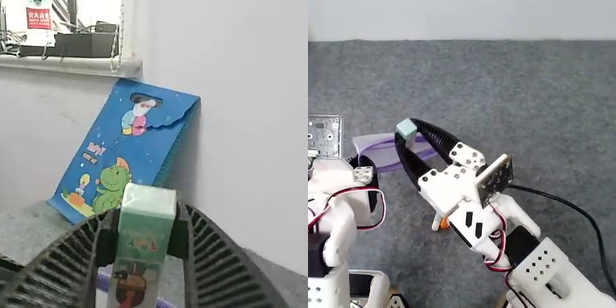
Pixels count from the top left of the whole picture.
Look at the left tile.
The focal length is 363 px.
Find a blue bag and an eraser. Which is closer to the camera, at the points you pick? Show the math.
Blue bag: at (124, 152), depth ≈ 58.8 cm
Eraser: at (140, 273), depth ≈ 11.7 cm
Compare the depths: 11.7 < 58.8
Closer to the camera: eraser
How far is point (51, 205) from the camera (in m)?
0.627
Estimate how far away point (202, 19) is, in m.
0.547
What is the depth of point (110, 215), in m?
0.114
